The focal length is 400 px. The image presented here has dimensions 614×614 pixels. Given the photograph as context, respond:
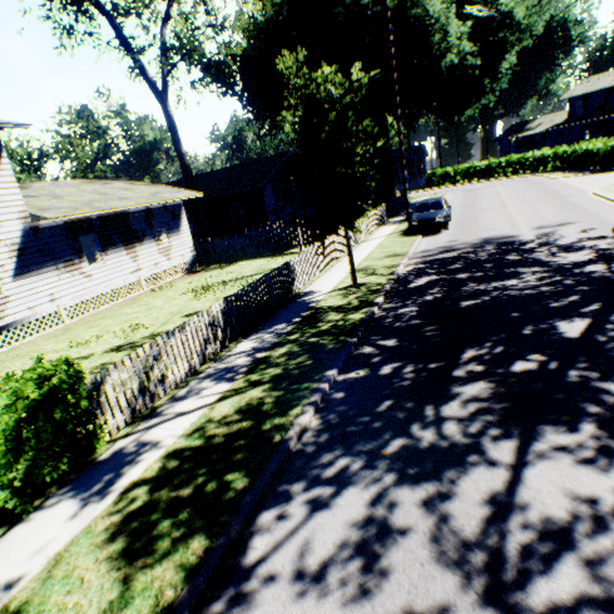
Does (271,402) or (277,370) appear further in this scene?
(277,370)

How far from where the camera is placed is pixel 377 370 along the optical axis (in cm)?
817

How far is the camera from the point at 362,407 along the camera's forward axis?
693 centimetres

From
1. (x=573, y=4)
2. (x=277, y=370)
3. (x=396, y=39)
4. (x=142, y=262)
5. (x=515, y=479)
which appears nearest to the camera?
(x=515, y=479)

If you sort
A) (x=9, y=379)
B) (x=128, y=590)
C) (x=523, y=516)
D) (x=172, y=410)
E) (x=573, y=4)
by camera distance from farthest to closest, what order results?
(x=573, y=4), (x=172, y=410), (x=9, y=379), (x=523, y=516), (x=128, y=590)

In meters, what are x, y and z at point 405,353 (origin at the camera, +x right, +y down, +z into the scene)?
(2.06, 1.01, 8.67)

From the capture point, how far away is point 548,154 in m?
46.2

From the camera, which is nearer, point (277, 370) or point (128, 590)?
point (128, 590)

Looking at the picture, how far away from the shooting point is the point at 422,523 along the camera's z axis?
4488mm

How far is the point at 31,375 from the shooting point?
646cm

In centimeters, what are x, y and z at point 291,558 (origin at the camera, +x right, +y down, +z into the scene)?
(-18, 274, 430)

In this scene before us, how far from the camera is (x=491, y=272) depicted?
13.3 meters

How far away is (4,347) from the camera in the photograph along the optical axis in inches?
579

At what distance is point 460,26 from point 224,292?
28711 millimetres

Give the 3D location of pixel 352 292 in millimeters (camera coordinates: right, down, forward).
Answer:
(1487, -464, 13567)

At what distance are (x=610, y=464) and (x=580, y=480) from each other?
49cm

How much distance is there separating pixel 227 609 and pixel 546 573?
302 centimetres

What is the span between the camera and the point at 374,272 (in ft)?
51.7

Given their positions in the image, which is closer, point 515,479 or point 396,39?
point 515,479

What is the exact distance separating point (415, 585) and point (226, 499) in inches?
97.4

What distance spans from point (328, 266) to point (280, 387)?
1179 centimetres

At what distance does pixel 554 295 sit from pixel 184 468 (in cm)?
952

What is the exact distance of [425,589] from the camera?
3.78 m
